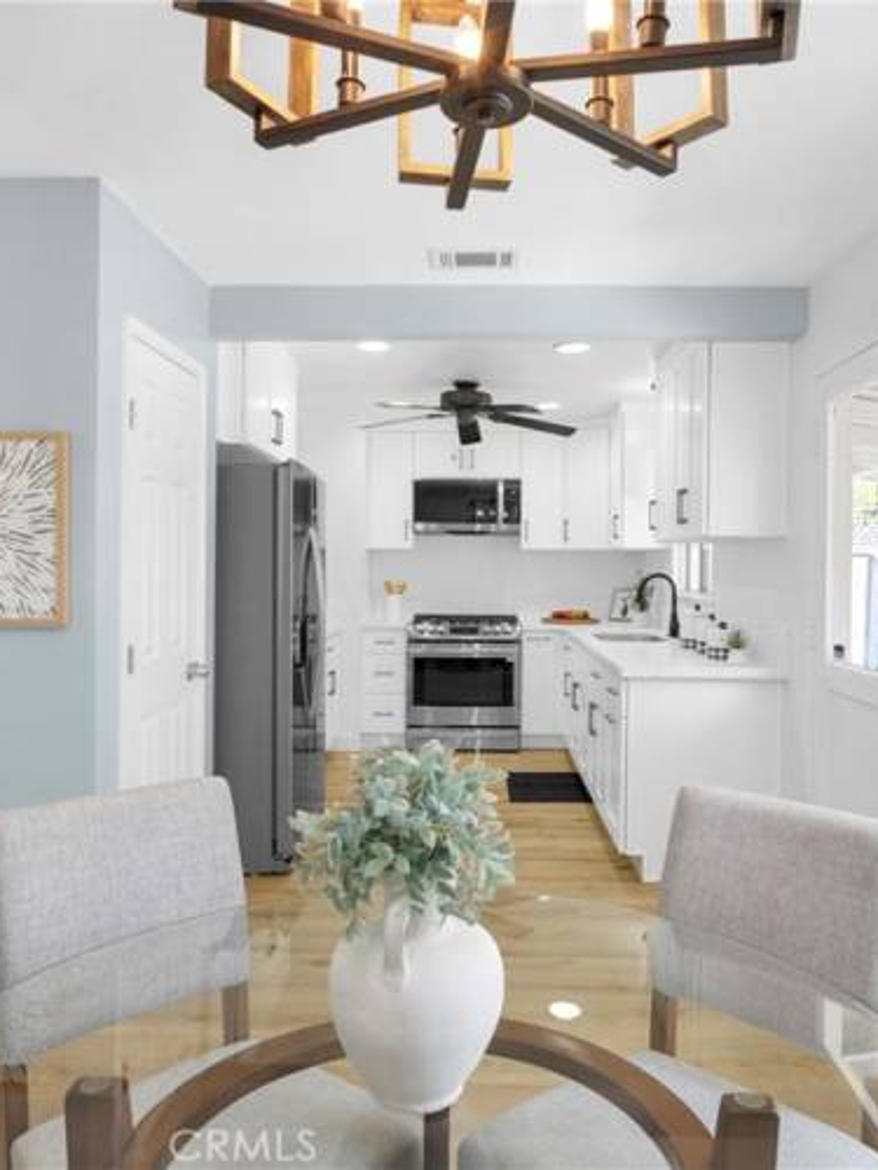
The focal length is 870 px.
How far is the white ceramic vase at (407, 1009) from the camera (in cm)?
103.5
